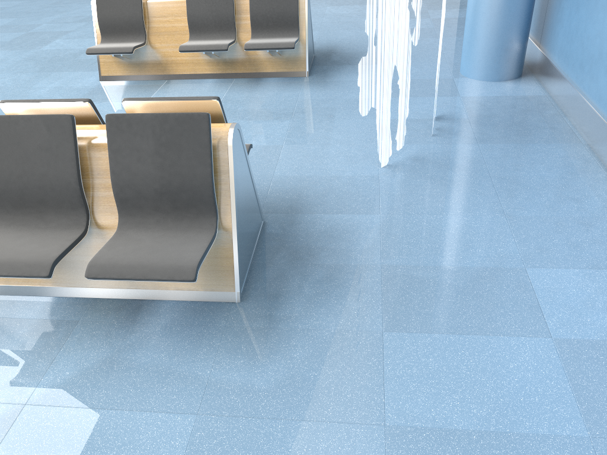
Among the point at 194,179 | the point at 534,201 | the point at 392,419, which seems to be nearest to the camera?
the point at 392,419

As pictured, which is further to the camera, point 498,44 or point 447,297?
point 498,44

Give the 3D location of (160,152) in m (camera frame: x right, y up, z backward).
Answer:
(-0.65, 0.34, -2.41)

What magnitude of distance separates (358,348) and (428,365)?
31 cm

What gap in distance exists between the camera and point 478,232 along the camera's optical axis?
9.84 ft

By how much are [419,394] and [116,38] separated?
4.96 meters

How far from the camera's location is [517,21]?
4.69m

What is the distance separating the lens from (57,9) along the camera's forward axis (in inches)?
363

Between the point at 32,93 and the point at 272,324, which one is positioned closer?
the point at 272,324

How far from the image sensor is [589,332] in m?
2.33

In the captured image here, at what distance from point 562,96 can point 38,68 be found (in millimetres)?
5678

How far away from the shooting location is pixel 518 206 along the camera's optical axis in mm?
3198

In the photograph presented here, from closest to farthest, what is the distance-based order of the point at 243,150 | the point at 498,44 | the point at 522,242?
the point at 243,150
the point at 522,242
the point at 498,44

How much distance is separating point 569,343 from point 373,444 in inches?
39.6

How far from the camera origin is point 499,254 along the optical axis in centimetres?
282

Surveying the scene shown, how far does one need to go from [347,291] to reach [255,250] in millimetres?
614

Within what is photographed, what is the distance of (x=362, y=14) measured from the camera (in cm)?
756

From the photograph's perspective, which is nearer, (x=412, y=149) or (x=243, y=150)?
(x=243, y=150)

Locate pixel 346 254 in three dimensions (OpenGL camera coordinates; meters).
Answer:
(0.24, -0.15, -2.90)

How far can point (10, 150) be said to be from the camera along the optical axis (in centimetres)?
250

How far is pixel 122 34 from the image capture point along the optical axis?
551 centimetres

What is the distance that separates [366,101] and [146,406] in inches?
85.9

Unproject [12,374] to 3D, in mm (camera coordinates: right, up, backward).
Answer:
(-1286, -650, -2321)
